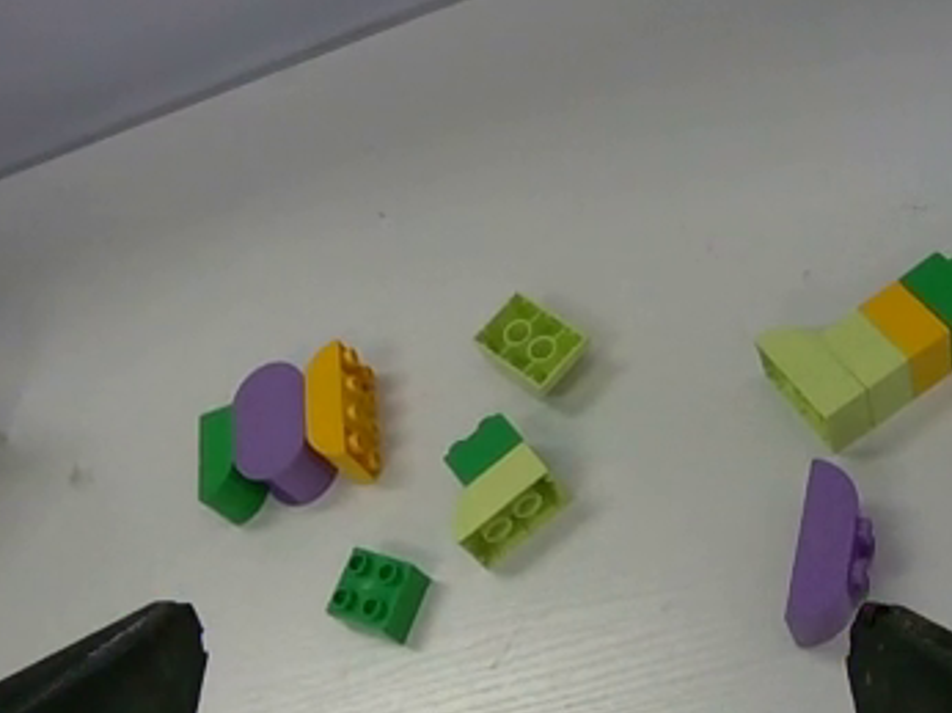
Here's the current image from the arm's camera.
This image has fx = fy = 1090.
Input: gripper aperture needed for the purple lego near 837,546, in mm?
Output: The purple lego near 837,546 measures 25 mm across.
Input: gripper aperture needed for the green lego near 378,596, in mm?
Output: The green lego near 378,596 measures 35 mm across.
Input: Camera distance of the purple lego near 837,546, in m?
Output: The purple lego near 837,546 appears at a camera distance of 0.378 m.
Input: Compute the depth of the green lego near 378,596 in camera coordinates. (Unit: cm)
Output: Measured from the camera, the green lego near 378,596 is 45.3 cm away.
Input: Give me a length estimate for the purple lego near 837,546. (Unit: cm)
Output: Judging from the image, the purple lego near 837,546 is about 6.0 cm long.
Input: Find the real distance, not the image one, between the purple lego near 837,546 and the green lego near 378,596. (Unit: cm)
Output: Measured point to point, the purple lego near 837,546 and the green lego near 378,596 are 18.8 cm apart.
